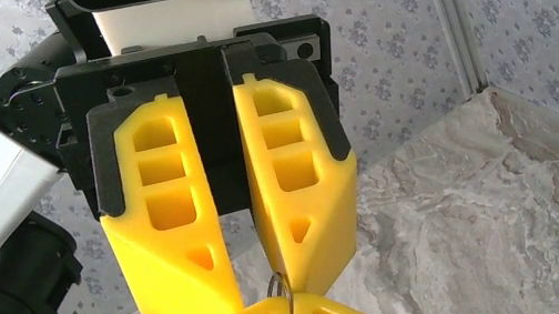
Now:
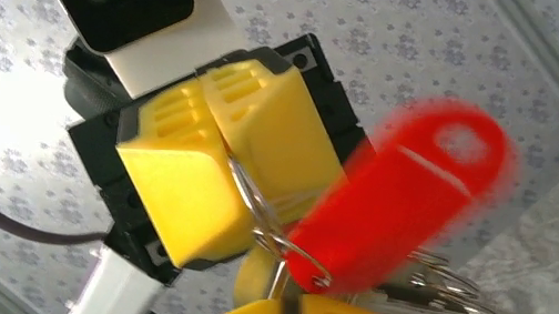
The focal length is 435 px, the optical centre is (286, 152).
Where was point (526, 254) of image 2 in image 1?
[396, 185]
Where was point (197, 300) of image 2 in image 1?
[69, 201]
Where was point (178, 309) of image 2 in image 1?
[46, 208]
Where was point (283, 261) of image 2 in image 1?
moved
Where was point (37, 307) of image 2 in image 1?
out of view
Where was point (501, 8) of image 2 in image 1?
out of view
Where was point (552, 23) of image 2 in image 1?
out of view
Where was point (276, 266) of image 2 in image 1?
moved
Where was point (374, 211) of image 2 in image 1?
moved
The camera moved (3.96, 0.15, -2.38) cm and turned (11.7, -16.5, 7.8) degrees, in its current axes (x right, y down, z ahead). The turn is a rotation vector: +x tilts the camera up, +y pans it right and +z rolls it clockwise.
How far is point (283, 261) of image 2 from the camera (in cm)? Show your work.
In image 1: it moved, so can't triangulate
Depth ≈ 9.8 cm
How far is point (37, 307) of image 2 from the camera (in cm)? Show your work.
In image 1: out of view, so can't triangulate
Depth ≈ 80.3 cm
